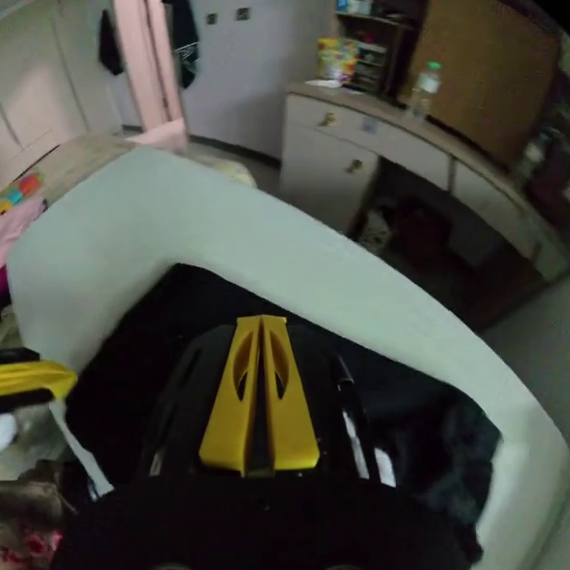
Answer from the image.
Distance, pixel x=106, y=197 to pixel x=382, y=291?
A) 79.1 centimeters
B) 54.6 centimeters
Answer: B)
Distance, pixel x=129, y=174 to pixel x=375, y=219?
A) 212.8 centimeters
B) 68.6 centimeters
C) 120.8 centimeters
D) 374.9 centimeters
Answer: C)
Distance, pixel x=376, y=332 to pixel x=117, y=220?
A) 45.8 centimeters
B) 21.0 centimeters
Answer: A)
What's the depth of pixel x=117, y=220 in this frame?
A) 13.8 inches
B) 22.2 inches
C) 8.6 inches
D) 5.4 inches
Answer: A)
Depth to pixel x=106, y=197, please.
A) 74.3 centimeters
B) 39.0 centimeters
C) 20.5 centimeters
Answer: B)
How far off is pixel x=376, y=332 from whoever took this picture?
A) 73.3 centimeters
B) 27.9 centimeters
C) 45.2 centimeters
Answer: B)
